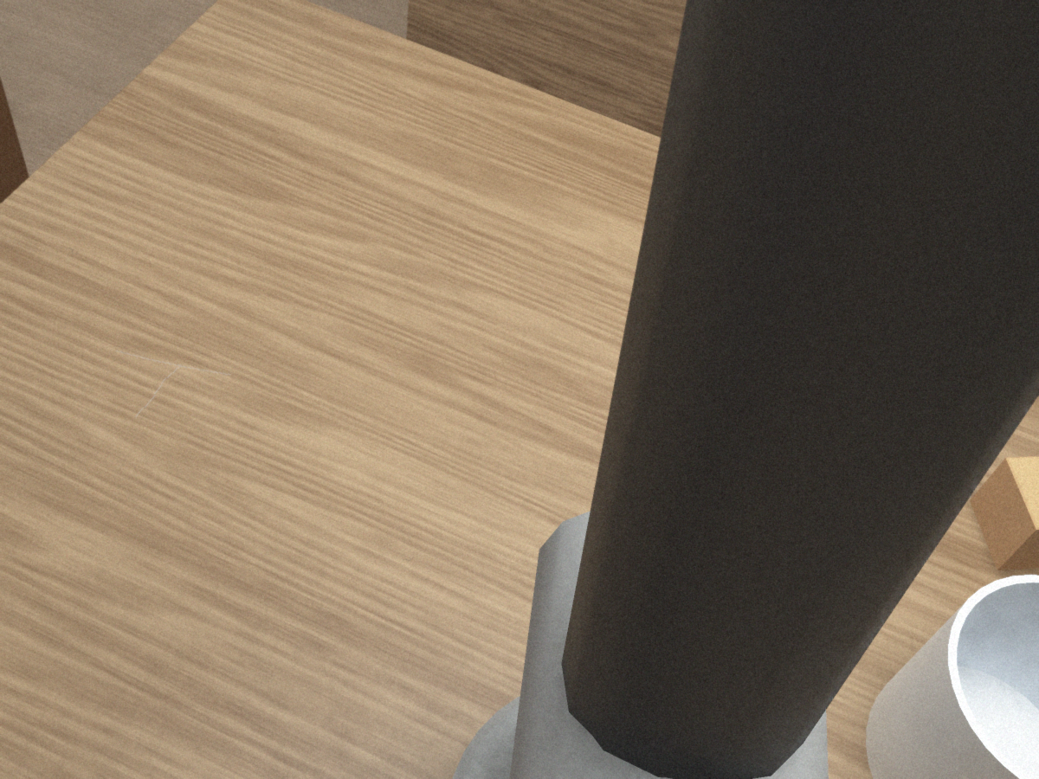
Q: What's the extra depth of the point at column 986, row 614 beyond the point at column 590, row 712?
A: 17.5 cm
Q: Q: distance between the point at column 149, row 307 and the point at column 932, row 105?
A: 49.5 cm
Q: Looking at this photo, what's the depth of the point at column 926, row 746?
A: 42.7 cm
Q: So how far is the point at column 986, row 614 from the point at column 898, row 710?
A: 5.1 cm
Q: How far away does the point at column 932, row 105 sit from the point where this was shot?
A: 11.8 cm
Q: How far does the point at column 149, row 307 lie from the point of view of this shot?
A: 56.2 cm
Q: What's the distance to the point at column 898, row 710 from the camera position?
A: 44.9 cm
